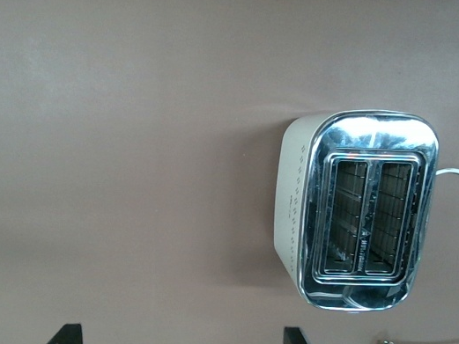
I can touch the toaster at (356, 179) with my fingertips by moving nineteen centimetres to the right, seven centimetres up and twenty-five centimetres forward.
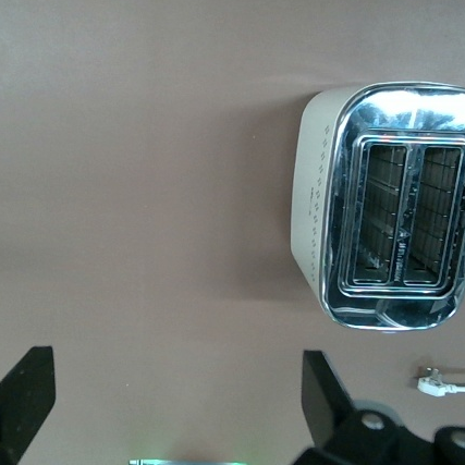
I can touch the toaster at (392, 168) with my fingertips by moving nineteen centimetres to the right, seven centimetres up and twenty-five centimetres forward.
